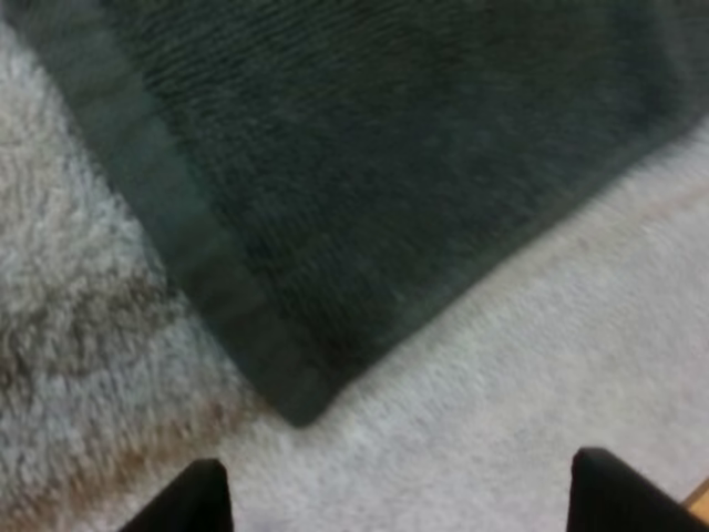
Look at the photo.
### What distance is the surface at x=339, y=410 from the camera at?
151 millimetres

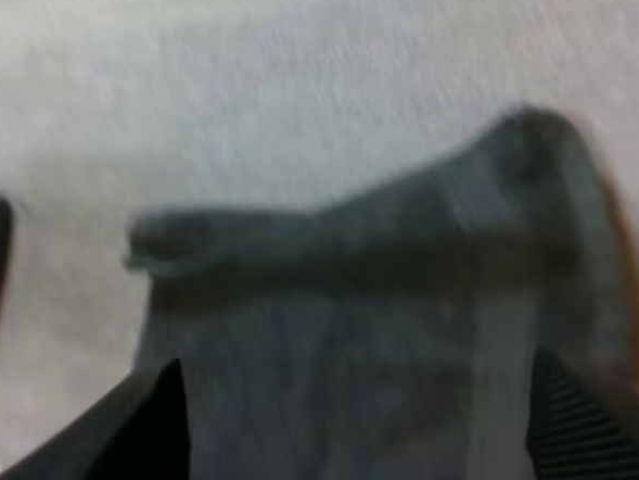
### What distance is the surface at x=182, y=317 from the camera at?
424 millimetres

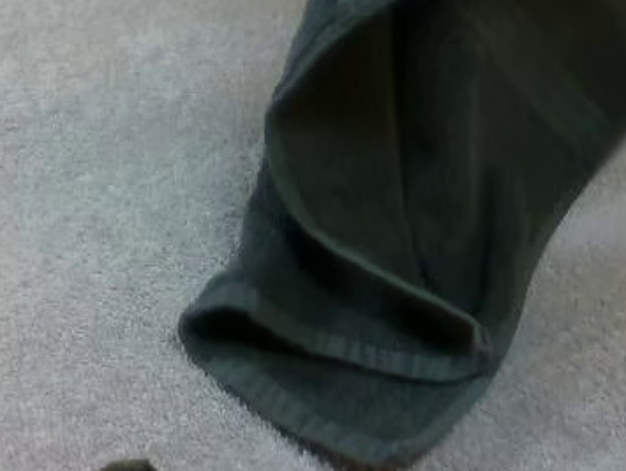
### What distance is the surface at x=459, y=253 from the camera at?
458 millimetres

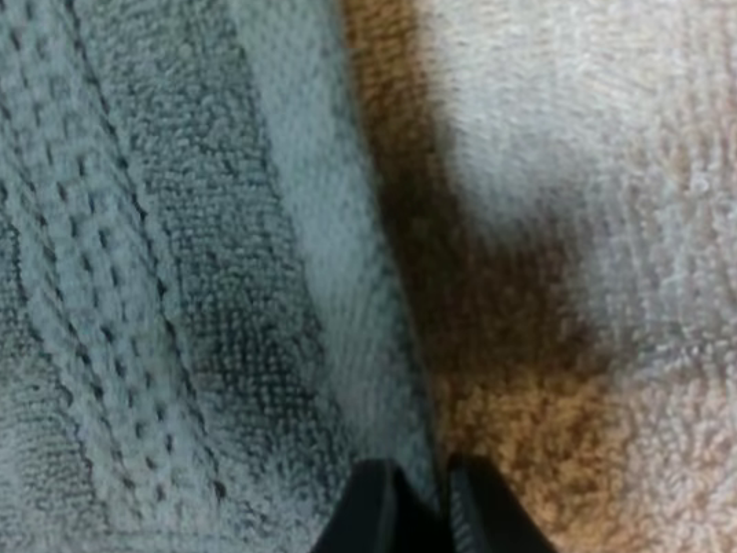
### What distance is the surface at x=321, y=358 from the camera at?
129 millimetres

